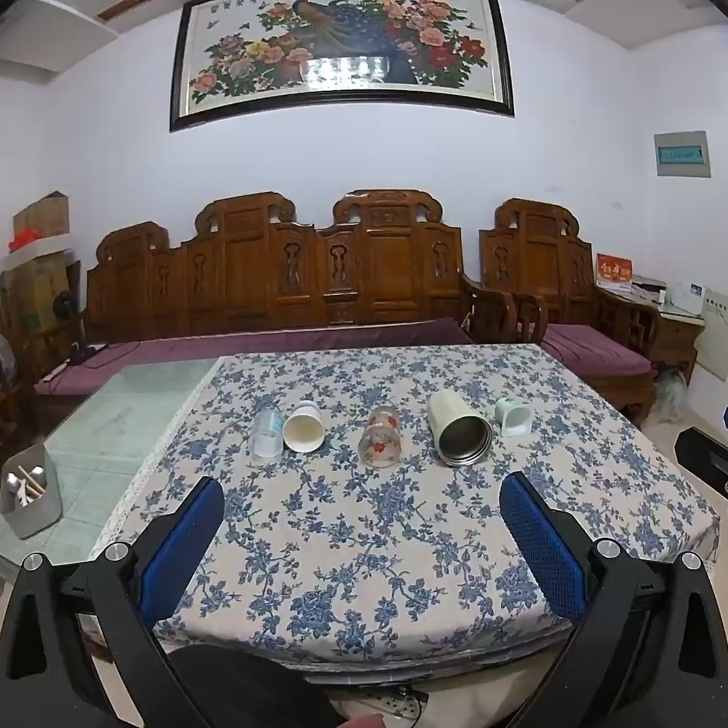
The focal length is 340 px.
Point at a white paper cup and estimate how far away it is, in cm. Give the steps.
Position in the image: (302, 430)
Opposite edges: (283, 432), (322, 422)
Size in pixels = √((322 - 283)² + (432 - 422)²) = 40 px
Actual size ≈ 6.8 cm
Distance from the camera = focal length · actual size / size in pixels = 340 · 6.8 / 40 = 57.8 cm
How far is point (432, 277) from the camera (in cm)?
157.7
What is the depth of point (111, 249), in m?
1.472
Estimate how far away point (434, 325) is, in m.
1.530
